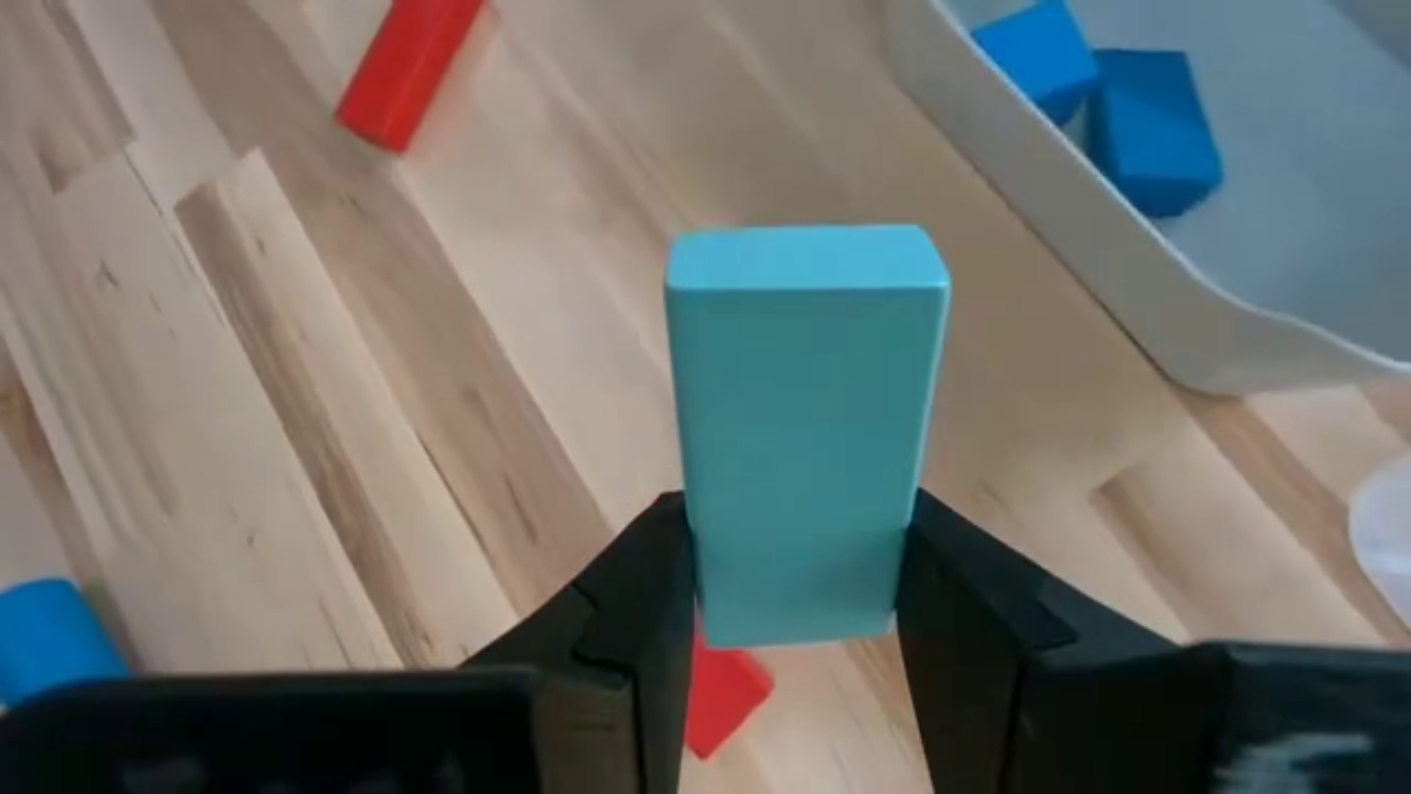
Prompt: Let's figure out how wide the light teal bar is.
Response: approx. 29 mm

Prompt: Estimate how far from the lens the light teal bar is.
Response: approx. 84 mm

